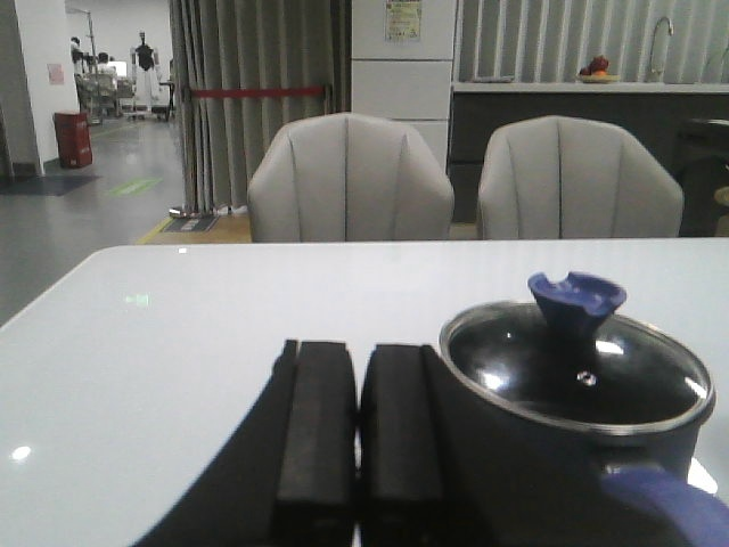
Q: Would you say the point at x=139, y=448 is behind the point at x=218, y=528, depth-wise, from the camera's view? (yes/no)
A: yes
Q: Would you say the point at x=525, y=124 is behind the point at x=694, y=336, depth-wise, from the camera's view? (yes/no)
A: yes
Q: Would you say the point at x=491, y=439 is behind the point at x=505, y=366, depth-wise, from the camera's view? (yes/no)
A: no
